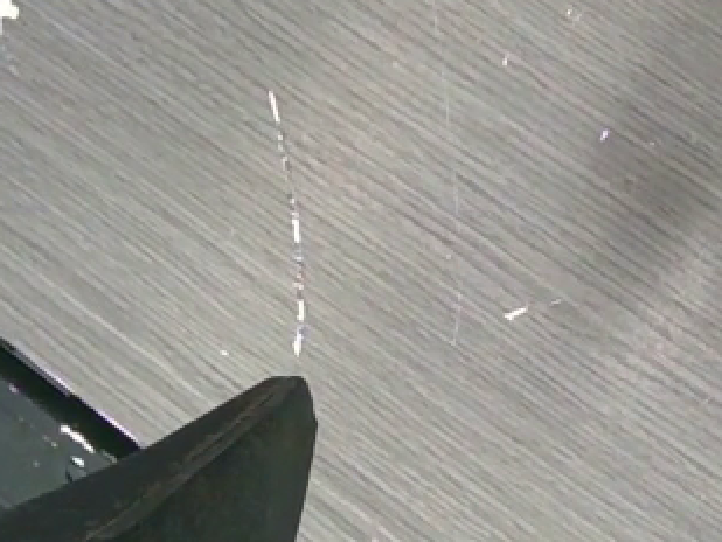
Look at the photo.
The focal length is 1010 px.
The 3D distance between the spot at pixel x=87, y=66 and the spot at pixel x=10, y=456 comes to one hundred forty millimetres.
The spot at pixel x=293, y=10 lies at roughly three hundred seven millimetres from the camera.
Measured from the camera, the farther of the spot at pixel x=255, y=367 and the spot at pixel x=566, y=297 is the spot at pixel x=255, y=367.
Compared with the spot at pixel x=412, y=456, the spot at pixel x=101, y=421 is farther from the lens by fifty-two millimetres.
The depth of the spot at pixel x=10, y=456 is three hundred eighty-two millimetres.
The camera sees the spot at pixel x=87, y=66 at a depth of three hundred forty-one millimetres.
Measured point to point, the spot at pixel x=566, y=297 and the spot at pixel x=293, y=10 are one hundred sixteen millimetres apart.
